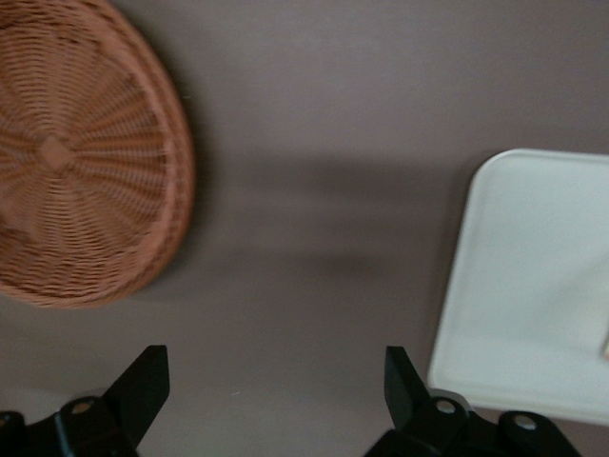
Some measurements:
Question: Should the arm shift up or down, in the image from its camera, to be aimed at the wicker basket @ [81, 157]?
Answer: up

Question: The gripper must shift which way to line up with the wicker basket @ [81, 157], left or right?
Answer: left

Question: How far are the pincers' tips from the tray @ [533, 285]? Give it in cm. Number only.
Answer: 29.1

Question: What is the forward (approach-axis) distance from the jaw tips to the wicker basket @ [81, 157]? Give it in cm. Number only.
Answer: 20.6

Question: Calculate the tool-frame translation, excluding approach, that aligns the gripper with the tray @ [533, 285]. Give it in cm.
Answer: right: 22.7, down: 2.7

